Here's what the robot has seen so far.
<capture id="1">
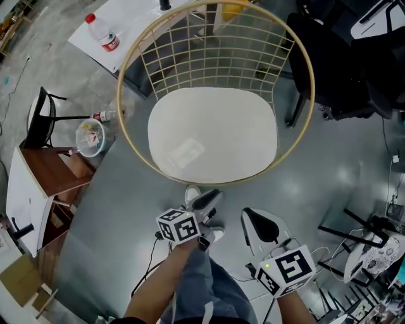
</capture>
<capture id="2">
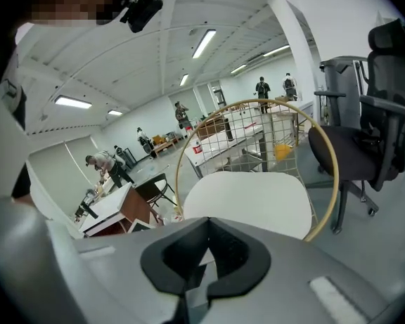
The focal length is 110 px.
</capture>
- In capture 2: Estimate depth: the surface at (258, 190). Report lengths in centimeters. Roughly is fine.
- roughly 32 centimeters
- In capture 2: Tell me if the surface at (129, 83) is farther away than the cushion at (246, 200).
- yes
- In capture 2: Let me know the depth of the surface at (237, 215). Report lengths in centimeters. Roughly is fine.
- roughly 28 centimeters
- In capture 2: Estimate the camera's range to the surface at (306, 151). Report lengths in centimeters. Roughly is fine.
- roughly 88 centimeters
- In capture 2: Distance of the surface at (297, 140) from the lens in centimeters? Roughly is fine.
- roughly 107 centimeters
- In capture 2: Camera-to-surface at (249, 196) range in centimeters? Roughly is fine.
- roughly 32 centimeters
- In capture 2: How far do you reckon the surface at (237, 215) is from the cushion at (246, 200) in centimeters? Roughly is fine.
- roughly 6 centimeters
